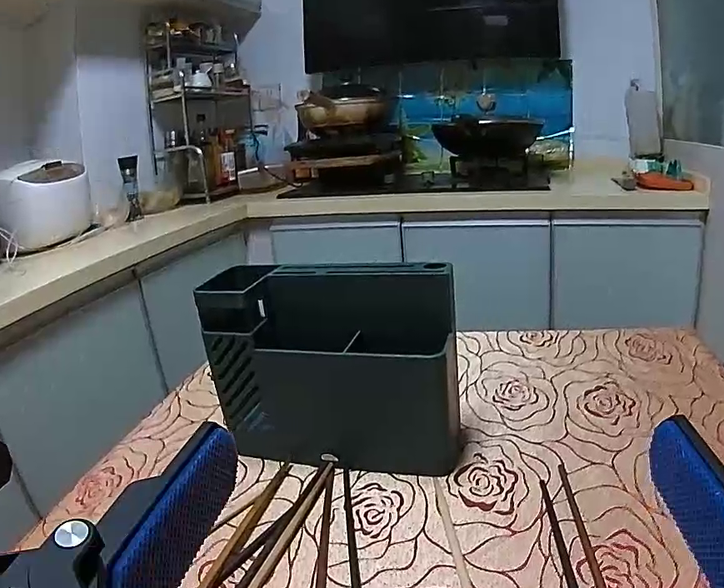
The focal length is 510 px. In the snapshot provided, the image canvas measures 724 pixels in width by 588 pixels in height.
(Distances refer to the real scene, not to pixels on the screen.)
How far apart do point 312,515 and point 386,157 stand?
1.227m

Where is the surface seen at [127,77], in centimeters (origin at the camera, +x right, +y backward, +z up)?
(-75.1, -137.8, 65.3)

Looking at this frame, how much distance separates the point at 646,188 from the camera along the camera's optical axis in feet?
3.670

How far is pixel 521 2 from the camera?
53.63 inches

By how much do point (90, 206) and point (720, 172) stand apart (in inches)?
60.79

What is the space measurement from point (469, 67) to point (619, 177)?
635 mm

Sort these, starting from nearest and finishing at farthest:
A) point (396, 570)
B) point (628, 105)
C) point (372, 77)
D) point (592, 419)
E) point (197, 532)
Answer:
point (197, 532), point (396, 570), point (592, 419), point (628, 105), point (372, 77)

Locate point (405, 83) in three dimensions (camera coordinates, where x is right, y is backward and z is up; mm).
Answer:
(135, -1681, 732)

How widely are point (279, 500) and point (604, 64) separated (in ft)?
5.395

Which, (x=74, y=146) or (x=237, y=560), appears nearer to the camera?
(x=237, y=560)

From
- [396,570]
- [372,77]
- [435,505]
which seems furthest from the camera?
[372,77]

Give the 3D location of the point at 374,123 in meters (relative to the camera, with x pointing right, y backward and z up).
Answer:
(0.028, -1.461, 0.502)

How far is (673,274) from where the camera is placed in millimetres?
1083

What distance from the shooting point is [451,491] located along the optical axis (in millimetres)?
388

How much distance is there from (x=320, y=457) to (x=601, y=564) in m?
0.252

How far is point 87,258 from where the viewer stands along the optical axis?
925mm

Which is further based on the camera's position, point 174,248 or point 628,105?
point 628,105

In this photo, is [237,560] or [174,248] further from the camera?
[174,248]

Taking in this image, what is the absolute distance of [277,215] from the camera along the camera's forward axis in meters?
1.360

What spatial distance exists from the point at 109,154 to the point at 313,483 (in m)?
1.303

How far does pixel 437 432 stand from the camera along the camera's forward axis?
0.394 meters

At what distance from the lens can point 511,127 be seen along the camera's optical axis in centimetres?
127.1

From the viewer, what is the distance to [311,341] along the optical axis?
449 mm
